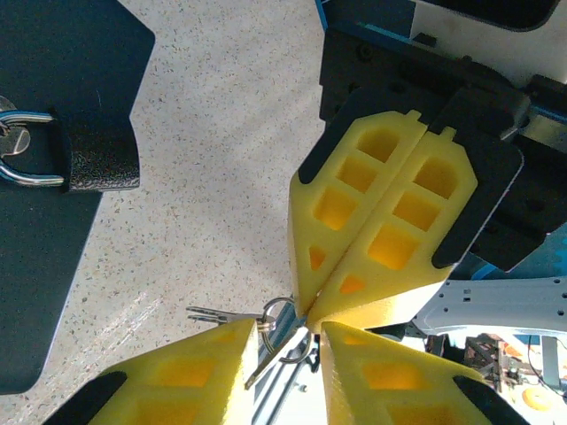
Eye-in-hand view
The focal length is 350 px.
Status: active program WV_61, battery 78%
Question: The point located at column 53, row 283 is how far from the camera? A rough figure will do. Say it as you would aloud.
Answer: Five inches

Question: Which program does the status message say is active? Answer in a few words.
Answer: WV_61

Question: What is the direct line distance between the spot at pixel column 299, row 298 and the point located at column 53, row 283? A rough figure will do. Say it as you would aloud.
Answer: Four inches

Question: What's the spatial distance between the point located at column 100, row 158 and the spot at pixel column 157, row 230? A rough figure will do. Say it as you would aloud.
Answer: Seven inches

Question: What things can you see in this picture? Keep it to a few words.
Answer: Yellow gripper fingers, keys on a ring, a dark box with a metal loop, a speckled surface

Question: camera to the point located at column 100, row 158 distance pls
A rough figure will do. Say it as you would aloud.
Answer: Five inches

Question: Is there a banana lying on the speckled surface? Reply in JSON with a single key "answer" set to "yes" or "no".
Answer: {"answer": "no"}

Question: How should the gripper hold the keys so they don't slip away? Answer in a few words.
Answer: Pinch one key firmly between the fingertips

